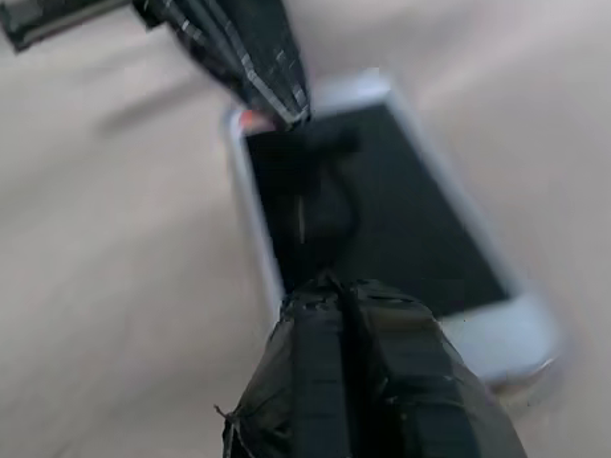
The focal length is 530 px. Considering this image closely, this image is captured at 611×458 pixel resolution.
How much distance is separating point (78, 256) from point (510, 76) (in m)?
0.15

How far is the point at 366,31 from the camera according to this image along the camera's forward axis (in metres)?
0.21

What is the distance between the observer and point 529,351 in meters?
0.12

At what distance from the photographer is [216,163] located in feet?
0.55

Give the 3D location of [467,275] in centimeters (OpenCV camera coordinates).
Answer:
(4.0, 1.2, 13.0)

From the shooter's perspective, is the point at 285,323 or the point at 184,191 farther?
the point at 184,191

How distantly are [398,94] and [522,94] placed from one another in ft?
0.13

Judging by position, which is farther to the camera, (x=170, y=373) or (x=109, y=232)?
(x=109, y=232)

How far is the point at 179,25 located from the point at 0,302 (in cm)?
9.3

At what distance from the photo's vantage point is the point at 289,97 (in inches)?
5.67

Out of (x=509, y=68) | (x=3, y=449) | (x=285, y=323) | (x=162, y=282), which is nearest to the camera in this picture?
(x=285, y=323)

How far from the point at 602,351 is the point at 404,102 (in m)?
0.10

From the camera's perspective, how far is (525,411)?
0.354 ft

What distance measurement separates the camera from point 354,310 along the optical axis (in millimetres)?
80

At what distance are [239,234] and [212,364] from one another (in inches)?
1.54

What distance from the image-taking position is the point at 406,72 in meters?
0.19

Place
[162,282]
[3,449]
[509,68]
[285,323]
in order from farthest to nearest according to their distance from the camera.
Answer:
[509,68] → [162,282] → [3,449] → [285,323]

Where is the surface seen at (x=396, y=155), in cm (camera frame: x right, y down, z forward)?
(2.8, -2.2, 16.1)

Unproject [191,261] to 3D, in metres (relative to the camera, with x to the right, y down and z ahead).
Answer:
(-0.031, 0.009, 0.143)

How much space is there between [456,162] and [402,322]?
0.304ft

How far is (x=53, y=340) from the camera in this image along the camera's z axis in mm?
132

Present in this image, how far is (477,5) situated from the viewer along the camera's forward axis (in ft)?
0.69

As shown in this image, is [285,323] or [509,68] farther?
[509,68]
